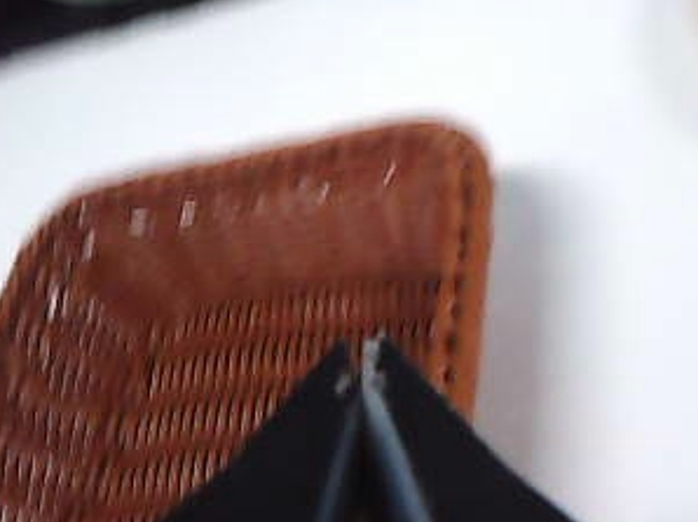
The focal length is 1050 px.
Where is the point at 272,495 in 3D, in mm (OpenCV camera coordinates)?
(-6, 20, 93)

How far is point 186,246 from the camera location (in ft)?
1.369

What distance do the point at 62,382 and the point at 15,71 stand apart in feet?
1.005

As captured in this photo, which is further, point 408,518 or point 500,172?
point 500,172

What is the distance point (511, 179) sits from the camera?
418 millimetres

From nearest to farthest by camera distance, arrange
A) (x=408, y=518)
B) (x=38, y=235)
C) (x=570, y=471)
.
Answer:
1. (x=408, y=518)
2. (x=570, y=471)
3. (x=38, y=235)

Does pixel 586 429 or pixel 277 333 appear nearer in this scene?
pixel 586 429

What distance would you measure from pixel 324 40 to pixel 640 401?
0.265 meters

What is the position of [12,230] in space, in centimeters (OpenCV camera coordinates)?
(-17.1, -1.6, 54.1)

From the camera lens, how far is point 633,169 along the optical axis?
39.5cm

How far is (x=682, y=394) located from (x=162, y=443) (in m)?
0.190

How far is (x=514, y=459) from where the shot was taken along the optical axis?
0.348 meters

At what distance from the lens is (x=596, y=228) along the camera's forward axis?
0.386m

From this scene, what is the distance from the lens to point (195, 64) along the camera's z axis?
1.851 ft

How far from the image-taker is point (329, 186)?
1.239ft

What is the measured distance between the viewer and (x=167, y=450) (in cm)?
40.1

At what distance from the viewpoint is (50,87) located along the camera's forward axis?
0.614 m

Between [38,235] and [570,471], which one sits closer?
[570,471]

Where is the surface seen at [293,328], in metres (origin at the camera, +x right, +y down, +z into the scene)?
(-0.021, 0.026, 0.410)

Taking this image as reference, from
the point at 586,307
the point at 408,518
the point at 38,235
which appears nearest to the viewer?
the point at 408,518

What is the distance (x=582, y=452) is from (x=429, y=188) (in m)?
0.099

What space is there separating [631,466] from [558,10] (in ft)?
0.726

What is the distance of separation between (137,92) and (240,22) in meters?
0.068
